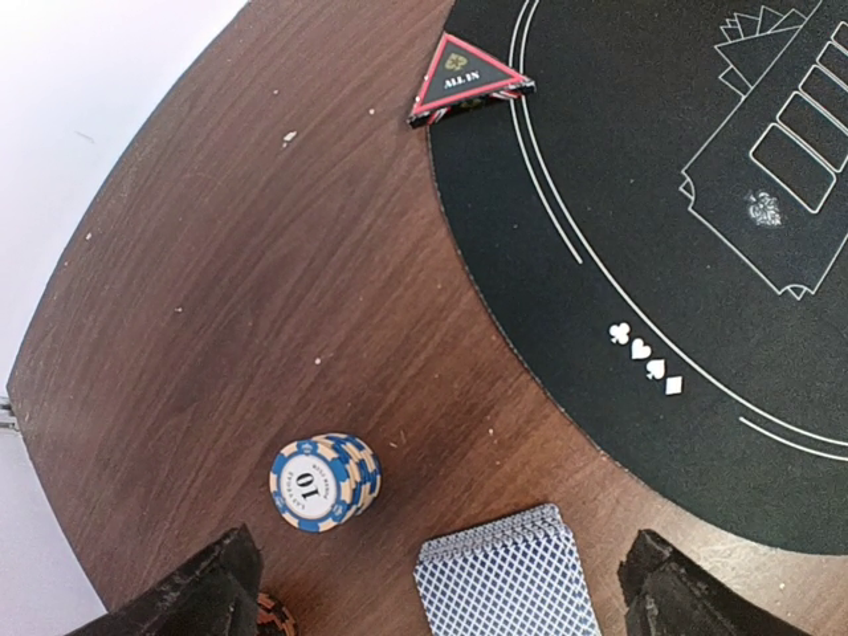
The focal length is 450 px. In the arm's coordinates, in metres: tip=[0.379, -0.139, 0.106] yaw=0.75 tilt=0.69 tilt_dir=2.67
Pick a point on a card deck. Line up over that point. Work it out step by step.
Card deck: at (497, 577)
Spot straight below the gripper: (500, 499)
Offset right in the picture ≈ 0.002 m
Offset up in the picture ≈ -0.030 m
Picture right, in the arm's axes = (cos(yaw), sin(yaw)) = (cos(0.75), sin(0.75)) = (0.732, 0.682)
Picture up, in the arm's axes = (-sin(yaw), cos(yaw)) = (-0.682, 0.732)
Move = offset right * picture right + offset up * picture up = 0.002 * (0.732, 0.682) + (-0.030) * (-0.682, 0.732) = (0.022, -0.021) m
New position = tip + move = (0.379, -0.139) + (0.022, -0.021) = (0.401, -0.160) m
Length of the move = sqrt(0.022^2 + (-0.021)^2) = 0.030 m
Lined up already (within 0.02 m)? 0.030 >= 0.02, so no
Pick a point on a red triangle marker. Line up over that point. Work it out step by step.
Red triangle marker: at (467, 77)
Spot straight below the gripper: (500, 499)
Offset right in the picture ≈ -0.006 m
Offset up in the picture ≈ 0.206 m
Picture right, in the arm's axes = (cos(yaw), sin(yaw)) = (cos(0.75), sin(0.75)) = (0.732, 0.682)
Picture up, in the arm's axes = (-sin(yaw), cos(yaw)) = (-0.682, 0.732)
Move = offset right * picture right + offset up * picture up = -0.006 * (0.732, 0.682) + 0.206 * (-0.682, 0.732) = (-0.145, 0.147) m
New position = tip + move = (0.379, -0.139) + (-0.145, 0.147) = (0.234, 0.008) m
Length of the move = sqrt((-0.145)^2 + 0.147^2) = 0.206 m
Lined up already (within 0.02 m)? 0.206 >= 0.02, so no
